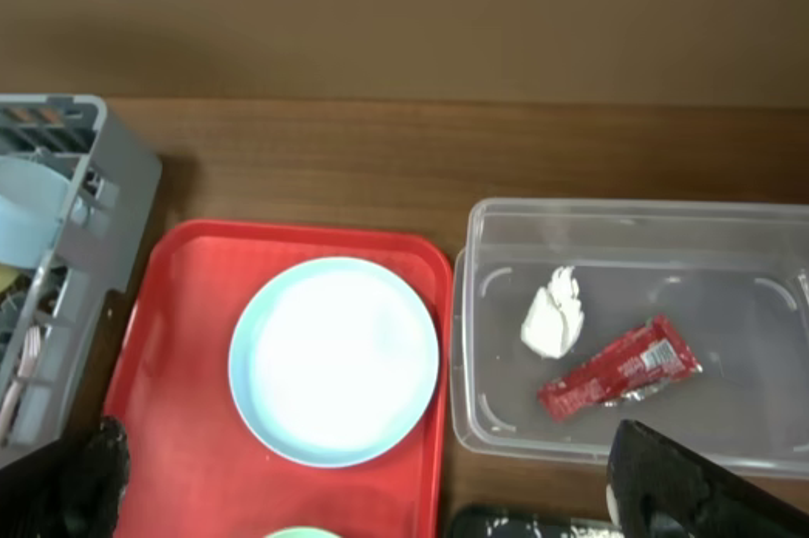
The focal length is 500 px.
Estimate the left/right move needed to align the gripper with the red tray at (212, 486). [inches] 5.3 inches left
Check: the red wrapper lies to the left of the end effector? (Y/N) N
How far forward, along the gripper's axis, is the red tray from the tips of the jaws (inches)? approx. 9.2 inches
What's the approach-axis offset to the red wrapper from the fingertips (inches)? approx. 10.7 inches
Distance, please: fingertips to the round light blue plate at (333, 353). [inches] approx. 14.5 inches
In camera terms, does the TCP go up or down to point at the red tray? down
